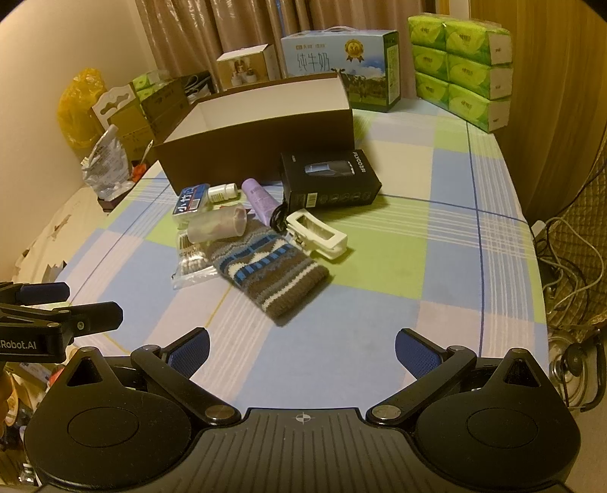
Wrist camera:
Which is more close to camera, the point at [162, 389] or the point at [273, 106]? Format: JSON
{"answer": "point at [162, 389]"}

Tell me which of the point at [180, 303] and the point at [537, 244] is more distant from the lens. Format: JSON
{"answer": "point at [537, 244]"}

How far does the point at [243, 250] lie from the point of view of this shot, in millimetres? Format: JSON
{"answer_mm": 337}

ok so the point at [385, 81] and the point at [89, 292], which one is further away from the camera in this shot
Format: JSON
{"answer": "point at [385, 81]"}

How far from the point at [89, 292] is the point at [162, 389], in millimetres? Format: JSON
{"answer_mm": 445}

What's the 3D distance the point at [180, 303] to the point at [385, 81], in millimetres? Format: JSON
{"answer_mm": 598}

